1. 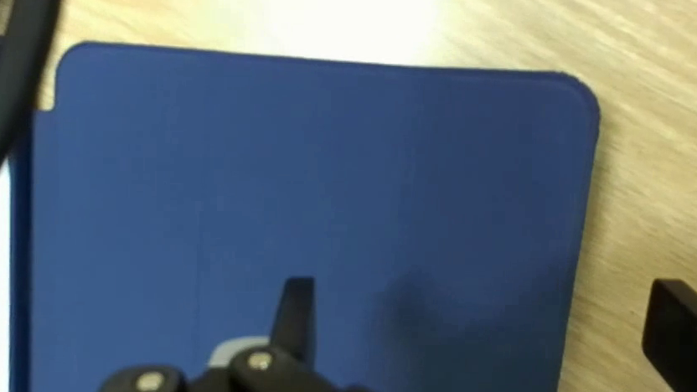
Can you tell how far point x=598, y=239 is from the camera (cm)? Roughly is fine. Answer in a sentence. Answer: That's 19 centimeters.
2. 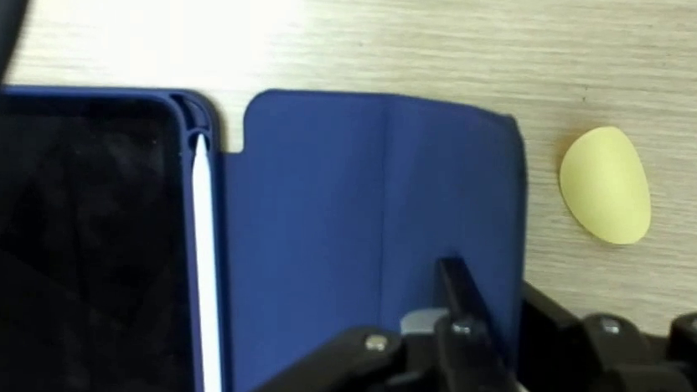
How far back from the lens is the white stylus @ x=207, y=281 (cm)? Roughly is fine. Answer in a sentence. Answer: It's 28 centimeters away.
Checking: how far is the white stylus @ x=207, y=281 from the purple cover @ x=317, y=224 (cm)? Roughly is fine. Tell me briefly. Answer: Looks like 6 centimeters.
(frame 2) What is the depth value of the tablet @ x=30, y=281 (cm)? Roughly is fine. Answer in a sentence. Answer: The depth is 28 centimeters.
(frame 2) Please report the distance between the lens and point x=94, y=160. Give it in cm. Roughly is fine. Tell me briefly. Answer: 27 centimeters, roughly.
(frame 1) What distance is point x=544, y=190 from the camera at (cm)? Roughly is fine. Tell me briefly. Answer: About 18 centimeters from the camera.
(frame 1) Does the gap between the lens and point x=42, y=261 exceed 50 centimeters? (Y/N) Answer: N
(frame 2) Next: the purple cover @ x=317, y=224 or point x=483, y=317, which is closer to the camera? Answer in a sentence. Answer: Point x=483, y=317 is closest.
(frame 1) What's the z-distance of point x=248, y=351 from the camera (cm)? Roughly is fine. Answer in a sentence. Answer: It's 11 centimeters away.
